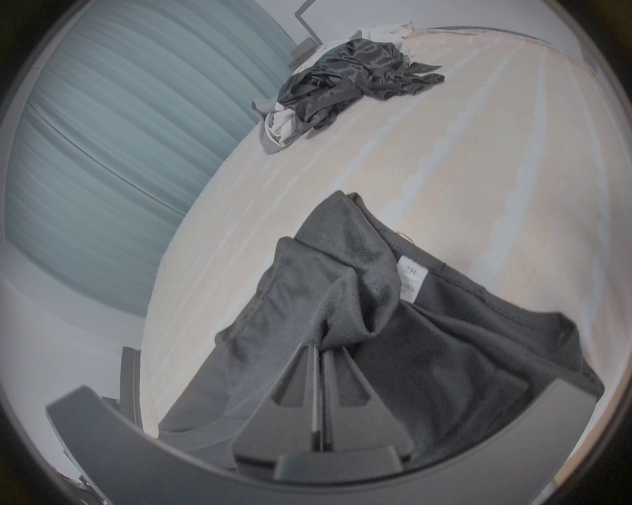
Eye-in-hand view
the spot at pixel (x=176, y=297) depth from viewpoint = 15.2 inches.
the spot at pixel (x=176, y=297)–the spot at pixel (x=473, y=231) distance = 23.4 inches.
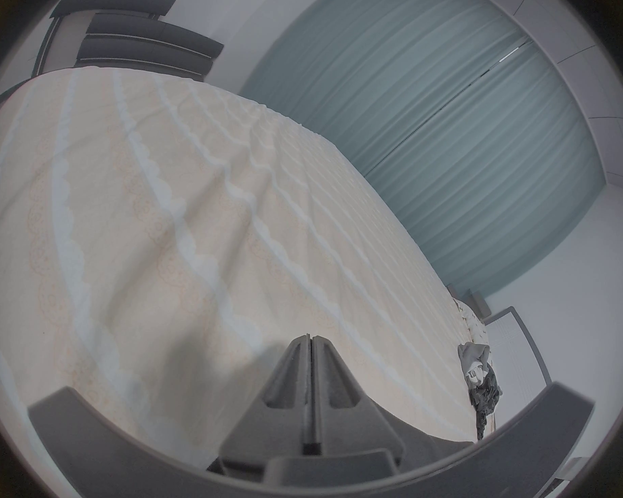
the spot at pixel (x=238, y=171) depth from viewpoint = 7.6 inches.
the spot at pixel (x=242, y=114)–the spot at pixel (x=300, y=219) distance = 12.5 inches.
